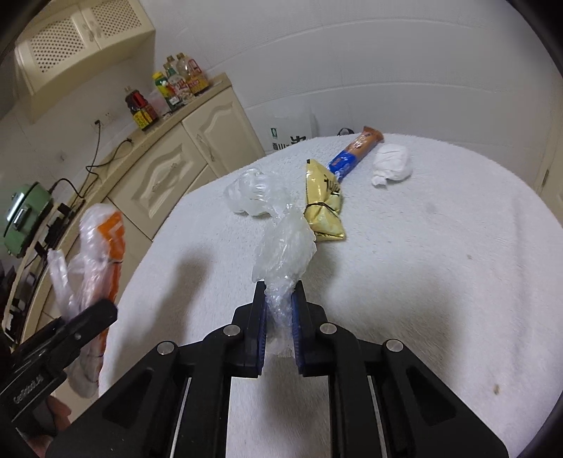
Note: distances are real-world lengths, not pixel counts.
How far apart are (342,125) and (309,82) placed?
0.870 feet

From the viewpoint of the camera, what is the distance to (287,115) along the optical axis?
97.3cm

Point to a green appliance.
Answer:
(25, 215)

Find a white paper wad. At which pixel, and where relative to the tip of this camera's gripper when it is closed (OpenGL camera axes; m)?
(392, 166), offset (0.102, 0.095, -0.037)

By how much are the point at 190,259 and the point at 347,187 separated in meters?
0.172

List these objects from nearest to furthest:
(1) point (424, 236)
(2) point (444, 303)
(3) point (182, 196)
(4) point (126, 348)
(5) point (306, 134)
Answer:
(2) point (444, 303), (1) point (424, 236), (4) point (126, 348), (3) point (182, 196), (5) point (306, 134)

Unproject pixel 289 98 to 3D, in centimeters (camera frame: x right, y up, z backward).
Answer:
(6.4, 63.6, -89.4)

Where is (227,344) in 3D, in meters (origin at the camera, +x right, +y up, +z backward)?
(-0.018, -0.041, -0.070)

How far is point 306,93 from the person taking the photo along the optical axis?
2.776 feet

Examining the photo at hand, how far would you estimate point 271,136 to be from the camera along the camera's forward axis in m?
1.118

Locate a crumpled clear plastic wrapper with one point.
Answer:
(287,247)

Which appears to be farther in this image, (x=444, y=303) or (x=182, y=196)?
(x=182, y=196)

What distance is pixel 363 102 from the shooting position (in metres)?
0.780

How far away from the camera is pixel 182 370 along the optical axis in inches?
2.45

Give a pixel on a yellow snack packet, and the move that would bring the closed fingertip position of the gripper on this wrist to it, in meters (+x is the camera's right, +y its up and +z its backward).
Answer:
(324,204), offset (0.035, 0.057, -0.031)

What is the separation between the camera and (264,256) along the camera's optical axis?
0.134 meters

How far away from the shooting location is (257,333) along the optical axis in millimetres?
79

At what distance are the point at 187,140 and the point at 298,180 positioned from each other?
2.361ft

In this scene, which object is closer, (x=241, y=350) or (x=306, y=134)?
(x=241, y=350)

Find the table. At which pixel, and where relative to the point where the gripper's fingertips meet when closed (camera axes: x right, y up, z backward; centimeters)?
(440,282), offset (10.7, 0.3, 1.9)

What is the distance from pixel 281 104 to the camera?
3.064ft

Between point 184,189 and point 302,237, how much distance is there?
76.2 cm
